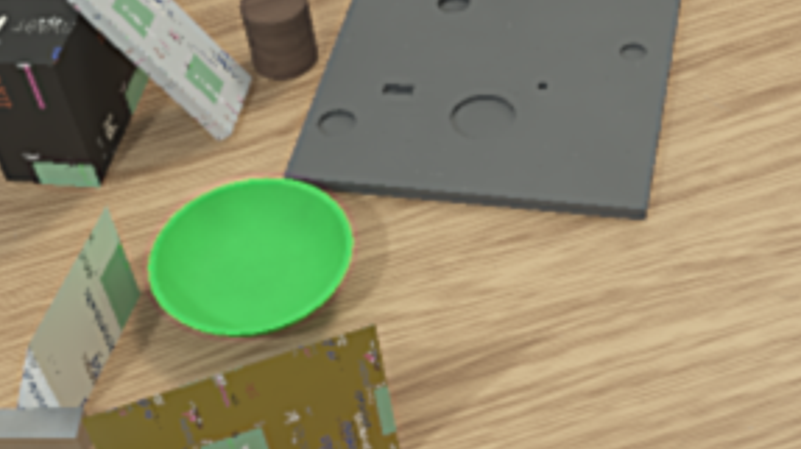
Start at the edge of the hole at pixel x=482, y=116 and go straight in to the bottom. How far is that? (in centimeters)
0.4

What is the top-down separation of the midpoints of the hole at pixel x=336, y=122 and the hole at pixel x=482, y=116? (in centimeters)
7.4

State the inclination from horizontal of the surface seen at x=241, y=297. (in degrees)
0

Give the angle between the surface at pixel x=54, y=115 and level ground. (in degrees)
90

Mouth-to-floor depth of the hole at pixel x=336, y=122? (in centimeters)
0.4

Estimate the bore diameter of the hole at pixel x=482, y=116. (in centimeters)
3.3

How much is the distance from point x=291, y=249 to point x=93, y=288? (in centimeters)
9.9

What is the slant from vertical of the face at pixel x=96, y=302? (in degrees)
0

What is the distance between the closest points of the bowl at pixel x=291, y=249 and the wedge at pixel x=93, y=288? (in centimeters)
1.0

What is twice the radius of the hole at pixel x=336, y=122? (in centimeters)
2.0

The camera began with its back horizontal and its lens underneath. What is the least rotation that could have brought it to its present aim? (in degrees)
43

